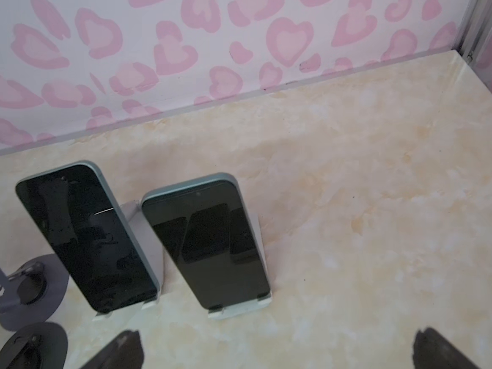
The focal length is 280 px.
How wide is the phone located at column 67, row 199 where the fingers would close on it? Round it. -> 7 cm
